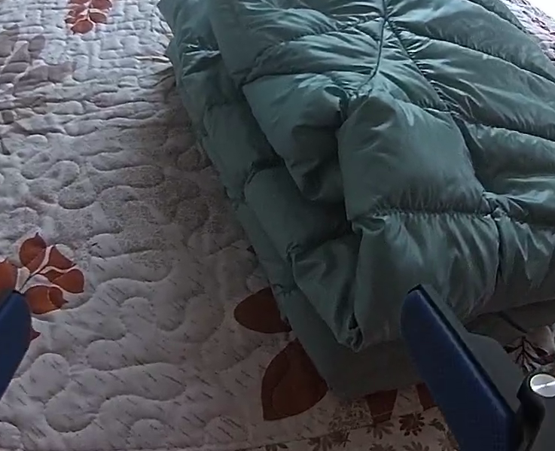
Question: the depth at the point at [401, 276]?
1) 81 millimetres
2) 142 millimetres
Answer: 2) 142 millimetres

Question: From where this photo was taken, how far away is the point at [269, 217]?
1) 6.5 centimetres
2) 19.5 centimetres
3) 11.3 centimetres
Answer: 2) 19.5 centimetres

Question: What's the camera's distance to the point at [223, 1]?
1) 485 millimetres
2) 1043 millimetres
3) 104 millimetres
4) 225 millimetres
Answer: 4) 225 millimetres

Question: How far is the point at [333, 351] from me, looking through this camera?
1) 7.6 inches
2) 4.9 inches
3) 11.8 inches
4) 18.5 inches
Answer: 1) 7.6 inches

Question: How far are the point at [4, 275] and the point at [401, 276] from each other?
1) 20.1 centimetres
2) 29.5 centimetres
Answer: 1) 20.1 centimetres

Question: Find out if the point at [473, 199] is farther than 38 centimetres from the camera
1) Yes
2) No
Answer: 2) No

